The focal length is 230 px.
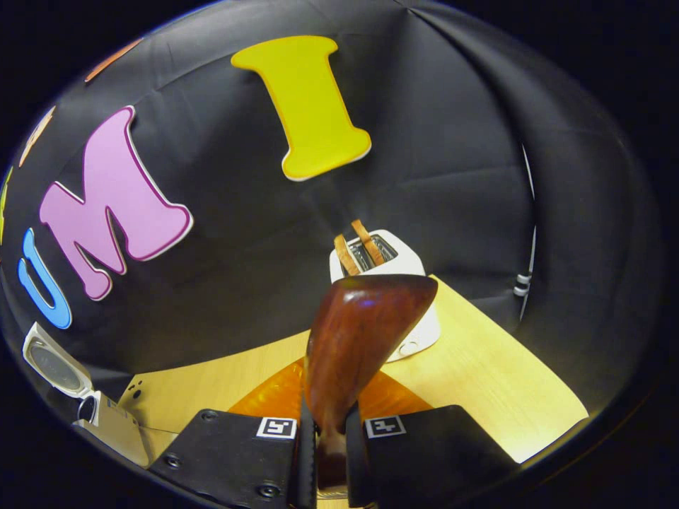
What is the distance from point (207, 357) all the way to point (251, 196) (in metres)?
0.488

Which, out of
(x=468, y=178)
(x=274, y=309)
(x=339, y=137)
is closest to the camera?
(x=339, y=137)

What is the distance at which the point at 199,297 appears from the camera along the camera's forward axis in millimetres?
376

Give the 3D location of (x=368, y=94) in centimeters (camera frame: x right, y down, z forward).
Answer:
(5.6, -30.7, 29.2)

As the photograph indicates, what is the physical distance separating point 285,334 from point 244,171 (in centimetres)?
40.3

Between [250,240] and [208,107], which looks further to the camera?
[250,240]

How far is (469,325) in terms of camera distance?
1.042 ft

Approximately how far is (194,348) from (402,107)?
750 millimetres

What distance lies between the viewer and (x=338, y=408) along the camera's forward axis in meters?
0.072

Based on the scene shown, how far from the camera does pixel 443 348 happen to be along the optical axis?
30.2 cm

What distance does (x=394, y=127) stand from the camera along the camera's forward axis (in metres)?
0.337

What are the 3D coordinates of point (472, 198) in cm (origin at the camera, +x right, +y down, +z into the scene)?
(26.9, -12.8, 38.8)

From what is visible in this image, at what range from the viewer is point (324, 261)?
43.9 centimetres

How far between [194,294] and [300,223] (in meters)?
0.260

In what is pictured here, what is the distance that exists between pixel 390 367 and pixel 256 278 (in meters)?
0.296

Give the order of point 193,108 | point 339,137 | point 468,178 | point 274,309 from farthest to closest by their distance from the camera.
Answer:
point 274,309, point 468,178, point 339,137, point 193,108

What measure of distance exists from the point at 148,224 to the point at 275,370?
0.386 metres

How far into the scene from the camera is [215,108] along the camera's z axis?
0.226m

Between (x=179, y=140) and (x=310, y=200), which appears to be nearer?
(x=179, y=140)

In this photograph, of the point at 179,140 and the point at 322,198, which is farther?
the point at 322,198

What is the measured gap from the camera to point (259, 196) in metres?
0.329

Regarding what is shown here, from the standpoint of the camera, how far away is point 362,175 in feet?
1.263

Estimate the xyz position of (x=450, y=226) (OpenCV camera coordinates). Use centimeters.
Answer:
(23.1, -6.6, 42.7)
